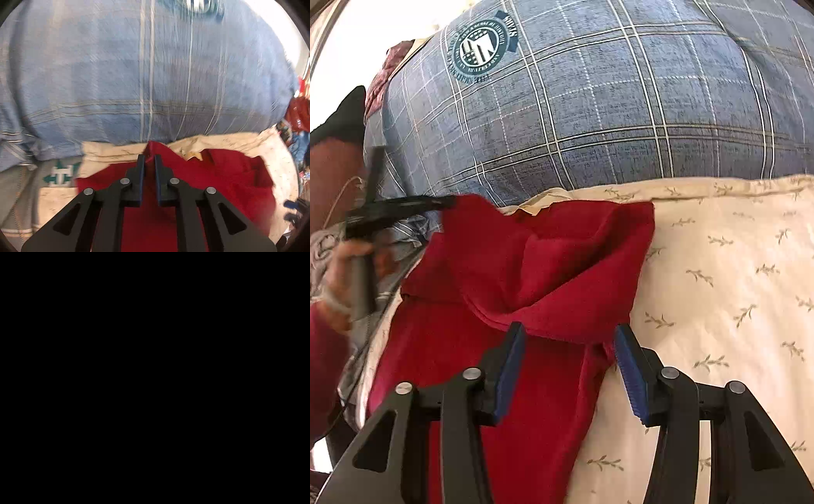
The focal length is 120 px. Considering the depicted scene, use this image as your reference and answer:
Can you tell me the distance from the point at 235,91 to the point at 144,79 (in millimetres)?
216

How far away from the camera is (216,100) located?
0.728 ft

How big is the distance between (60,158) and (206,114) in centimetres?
33.4

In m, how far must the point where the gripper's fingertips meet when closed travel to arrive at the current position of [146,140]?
0.120

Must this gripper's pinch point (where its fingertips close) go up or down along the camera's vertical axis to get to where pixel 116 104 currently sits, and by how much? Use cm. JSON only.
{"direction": "up", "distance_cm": 7.2}

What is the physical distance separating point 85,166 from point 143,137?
13.0 centimetres

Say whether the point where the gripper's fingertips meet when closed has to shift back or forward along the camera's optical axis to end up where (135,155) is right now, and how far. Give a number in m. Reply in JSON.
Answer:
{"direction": "forward", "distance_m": 0.082}

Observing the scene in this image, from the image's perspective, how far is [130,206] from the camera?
6.3cm

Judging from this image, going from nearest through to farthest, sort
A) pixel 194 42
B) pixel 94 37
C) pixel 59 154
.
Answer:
pixel 94 37, pixel 194 42, pixel 59 154

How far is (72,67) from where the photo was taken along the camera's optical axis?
14.2 centimetres

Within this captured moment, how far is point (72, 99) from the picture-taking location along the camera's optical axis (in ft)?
0.532

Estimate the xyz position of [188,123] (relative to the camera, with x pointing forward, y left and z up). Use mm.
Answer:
(242, -83, 8)

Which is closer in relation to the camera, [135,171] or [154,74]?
[135,171]

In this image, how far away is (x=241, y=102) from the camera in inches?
9.44

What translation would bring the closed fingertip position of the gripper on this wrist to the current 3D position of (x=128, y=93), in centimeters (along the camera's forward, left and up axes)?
(5.1, 3.3, 8.7)

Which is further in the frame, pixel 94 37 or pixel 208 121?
pixel 208 121

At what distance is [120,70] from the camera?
0.163m

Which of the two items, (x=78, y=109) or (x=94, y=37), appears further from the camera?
(x=78, y=109)

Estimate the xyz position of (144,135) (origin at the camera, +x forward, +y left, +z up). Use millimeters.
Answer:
(241, 8, -17)

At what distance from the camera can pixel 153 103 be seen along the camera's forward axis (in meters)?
0.198

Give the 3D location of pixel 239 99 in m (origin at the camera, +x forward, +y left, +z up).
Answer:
(0.234, -0.228, 0.070)

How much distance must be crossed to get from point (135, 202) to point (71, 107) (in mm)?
177

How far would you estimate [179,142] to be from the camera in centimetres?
23.9

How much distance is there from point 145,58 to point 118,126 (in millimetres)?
127

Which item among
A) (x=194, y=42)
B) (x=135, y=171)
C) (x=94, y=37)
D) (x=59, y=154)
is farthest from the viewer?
(x=59, y=154)

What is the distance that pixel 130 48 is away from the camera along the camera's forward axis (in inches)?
5.91

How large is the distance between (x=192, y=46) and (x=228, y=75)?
4.17 inches
